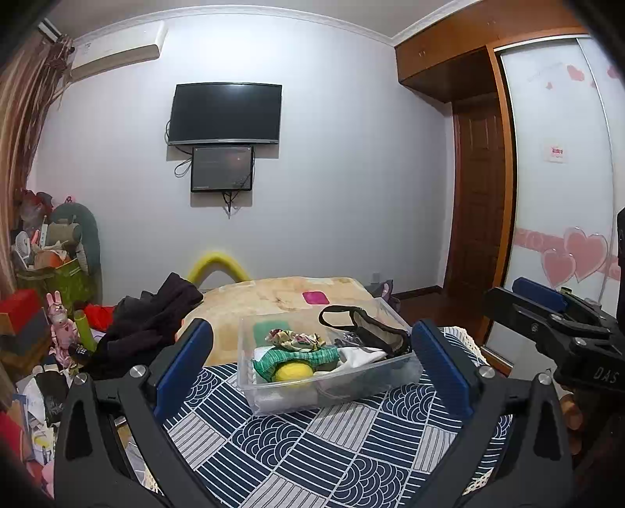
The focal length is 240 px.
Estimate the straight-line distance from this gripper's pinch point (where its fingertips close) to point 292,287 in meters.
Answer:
0.822

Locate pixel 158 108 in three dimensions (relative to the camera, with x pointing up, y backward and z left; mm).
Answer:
(948, -1127, 1023)

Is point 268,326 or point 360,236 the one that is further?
point 360,236

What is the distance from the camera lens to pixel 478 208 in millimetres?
1758

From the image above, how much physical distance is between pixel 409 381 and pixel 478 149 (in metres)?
2.219

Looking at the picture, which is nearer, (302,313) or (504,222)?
(302,313)

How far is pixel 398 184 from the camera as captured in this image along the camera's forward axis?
6.106 ft

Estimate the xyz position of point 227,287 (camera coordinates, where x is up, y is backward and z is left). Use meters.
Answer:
(-0.142, -0.914, 0.344)

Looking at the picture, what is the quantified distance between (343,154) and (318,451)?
1.730 meters

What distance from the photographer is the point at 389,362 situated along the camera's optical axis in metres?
0.270

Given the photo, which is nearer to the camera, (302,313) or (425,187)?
(302,313)

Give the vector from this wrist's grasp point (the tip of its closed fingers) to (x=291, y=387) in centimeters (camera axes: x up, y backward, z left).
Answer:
(-12.6, -12.1, 2.5)

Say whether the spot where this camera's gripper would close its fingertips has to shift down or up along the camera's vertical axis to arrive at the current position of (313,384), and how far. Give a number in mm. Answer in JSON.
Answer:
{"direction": "down", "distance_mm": 124}

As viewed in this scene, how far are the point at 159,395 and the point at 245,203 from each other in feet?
5.038

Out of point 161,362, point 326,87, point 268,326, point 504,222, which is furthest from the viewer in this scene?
point 326,87

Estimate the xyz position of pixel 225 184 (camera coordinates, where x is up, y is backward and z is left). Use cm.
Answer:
(41.5, -136.4, 53.5)

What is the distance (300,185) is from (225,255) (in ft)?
2.280

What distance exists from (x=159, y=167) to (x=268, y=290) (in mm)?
1131

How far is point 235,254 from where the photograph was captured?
155.4 centimetres

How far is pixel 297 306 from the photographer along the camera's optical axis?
0.808 metres

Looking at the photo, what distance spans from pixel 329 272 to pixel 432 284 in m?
1.239

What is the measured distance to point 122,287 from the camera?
1.301 m

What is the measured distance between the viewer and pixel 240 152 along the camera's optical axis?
4.413 ft

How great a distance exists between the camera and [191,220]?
4.602ft

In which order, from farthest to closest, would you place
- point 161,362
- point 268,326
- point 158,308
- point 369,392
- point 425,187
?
1. point 425,187
2. point 158,308
3. point 268,326
4. point 369,392
5. point 161,362

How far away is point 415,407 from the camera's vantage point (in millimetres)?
265

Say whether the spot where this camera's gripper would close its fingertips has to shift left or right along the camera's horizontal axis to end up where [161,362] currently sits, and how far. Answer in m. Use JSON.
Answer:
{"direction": "left", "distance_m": 0.060}
